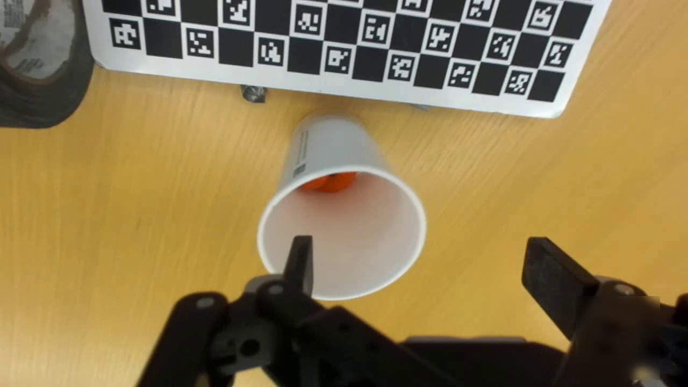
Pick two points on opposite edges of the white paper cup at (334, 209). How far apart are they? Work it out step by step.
True span ≈ 8.1 cm
Opposite edges: (277, 187), (423, 244)
Span in the image = sqrt((423 - 277)^2 + (244 - 187)^2) = 157 px
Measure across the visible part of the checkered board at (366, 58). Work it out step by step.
True span ≈ 29.8 cm
Opposite edges: (95, 58), (586, 58)
Span in the image = 586 - 95 = 491 px
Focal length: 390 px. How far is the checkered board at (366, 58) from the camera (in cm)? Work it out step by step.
Depth = focal length * true span / span in the image = 390 * 29.8 / 491 = 23.7 cm
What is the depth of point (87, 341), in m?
0.389
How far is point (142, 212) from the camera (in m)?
0.308
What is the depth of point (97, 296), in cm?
35.5
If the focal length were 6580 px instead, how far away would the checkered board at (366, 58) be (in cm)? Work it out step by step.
Depth = focal length * true span / span in the image = 6580 * 29.8 / 491 = 399.4 cm
